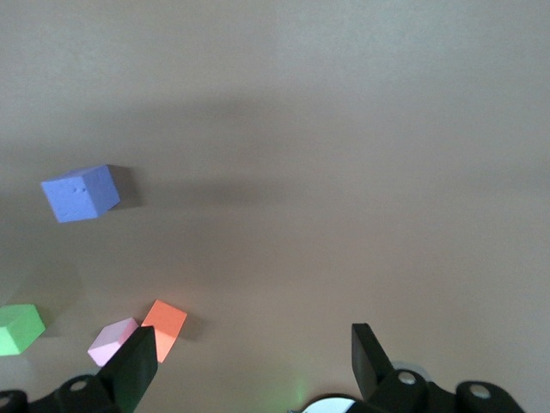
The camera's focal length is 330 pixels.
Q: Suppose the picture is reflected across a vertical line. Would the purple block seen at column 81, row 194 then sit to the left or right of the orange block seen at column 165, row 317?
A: right
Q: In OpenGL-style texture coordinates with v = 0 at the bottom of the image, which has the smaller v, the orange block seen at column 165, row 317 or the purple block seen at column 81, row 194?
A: the orange block
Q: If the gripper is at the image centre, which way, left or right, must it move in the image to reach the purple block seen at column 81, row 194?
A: left
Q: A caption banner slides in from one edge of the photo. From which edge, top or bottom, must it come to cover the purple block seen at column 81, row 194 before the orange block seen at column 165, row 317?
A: top
